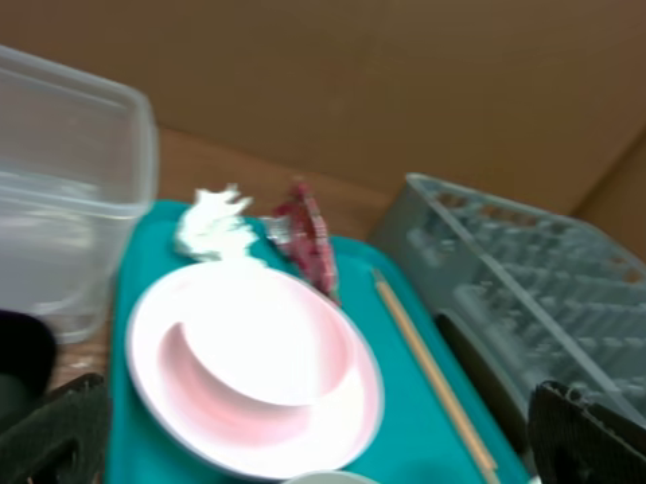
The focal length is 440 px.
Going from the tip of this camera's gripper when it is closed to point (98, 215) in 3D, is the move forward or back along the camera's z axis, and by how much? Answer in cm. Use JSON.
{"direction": "forward", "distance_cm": 13.0}

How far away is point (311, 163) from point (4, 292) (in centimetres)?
49.6

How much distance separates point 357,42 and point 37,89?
15.64 inches

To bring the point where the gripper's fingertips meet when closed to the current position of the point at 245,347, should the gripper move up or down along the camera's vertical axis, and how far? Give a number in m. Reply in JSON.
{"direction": "down", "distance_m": 0.039}

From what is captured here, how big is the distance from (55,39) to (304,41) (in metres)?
0.289

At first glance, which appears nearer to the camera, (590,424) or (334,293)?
(590,424)

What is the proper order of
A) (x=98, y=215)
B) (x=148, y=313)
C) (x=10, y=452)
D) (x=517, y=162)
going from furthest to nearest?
(x=517, y=162) → (x=148, y=313) → (x=98, y=215) → (x=10, y=452)

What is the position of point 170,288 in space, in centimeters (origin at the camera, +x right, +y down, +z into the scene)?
(-11.2, 3.4, 31.9)

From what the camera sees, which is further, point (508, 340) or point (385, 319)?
point (385, 319)

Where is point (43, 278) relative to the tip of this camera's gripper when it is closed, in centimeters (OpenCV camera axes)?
(-15.4, -1.4, 14.5)

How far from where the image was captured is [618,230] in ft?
3.018

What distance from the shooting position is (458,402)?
0.388 m

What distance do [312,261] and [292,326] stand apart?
114 mm

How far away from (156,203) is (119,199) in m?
0.071

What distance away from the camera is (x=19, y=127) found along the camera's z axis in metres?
0.347

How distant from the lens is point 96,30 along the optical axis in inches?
19.25

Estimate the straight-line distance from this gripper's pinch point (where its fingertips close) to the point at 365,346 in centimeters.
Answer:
31.5

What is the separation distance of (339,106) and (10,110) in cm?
41.4

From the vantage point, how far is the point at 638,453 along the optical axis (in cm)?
6.4

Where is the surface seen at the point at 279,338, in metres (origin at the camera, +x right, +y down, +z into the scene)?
(-0.032, 0.069, 0.315)

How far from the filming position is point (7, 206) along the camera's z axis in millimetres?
206

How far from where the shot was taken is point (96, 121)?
0.357 meters

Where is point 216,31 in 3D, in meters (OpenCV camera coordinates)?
(-0.130, -0.255, 0.527)

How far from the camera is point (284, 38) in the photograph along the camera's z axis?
1.820ft

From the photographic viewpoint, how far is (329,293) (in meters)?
0.408

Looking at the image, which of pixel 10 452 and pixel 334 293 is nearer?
pixel 10 452

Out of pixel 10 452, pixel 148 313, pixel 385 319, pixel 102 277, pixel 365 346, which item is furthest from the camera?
pixel 385 319
